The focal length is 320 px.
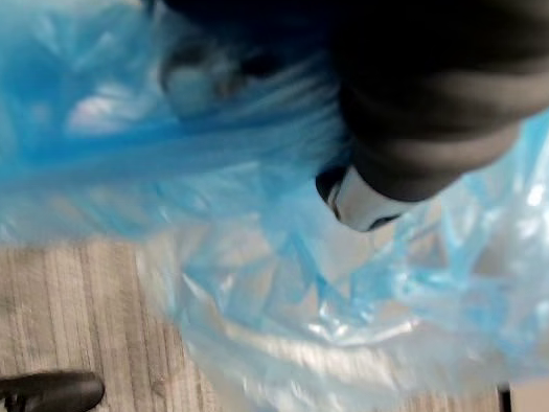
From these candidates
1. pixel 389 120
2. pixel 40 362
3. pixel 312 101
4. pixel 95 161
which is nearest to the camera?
pixel 389 120

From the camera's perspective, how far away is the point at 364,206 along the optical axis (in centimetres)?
7.8

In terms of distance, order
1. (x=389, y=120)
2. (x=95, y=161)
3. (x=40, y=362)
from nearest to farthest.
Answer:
(x=389, y=120), (x=95, y=161), (x=40, y=362)

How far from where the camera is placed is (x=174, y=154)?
107 mm

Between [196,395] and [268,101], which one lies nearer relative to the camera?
[268,101]

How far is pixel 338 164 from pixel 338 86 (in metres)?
0.023

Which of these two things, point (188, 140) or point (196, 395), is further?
point (196, 395)

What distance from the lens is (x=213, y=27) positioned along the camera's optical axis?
0.241 ft

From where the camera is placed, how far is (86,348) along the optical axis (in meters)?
0.542

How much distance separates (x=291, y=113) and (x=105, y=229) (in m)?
0.104

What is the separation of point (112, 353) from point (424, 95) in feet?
2.110

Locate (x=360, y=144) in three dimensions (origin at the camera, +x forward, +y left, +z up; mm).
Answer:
(64, -18, 13)

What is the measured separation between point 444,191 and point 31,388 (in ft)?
2.038

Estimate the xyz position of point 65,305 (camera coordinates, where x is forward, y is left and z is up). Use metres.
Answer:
(0.529, 0.325, -0.155)

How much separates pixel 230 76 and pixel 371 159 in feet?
0.144

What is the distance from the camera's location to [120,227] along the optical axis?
0.139 metres

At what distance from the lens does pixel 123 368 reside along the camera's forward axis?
1.854 ft

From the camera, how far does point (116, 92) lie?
0.113 meters

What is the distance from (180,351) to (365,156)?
0.642 meters

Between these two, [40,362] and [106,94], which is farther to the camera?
[40,362]

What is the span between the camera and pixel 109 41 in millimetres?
111

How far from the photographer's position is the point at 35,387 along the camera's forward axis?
0.497 m

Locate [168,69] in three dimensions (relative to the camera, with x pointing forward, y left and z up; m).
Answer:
(0.092, 0.030, 0.039)
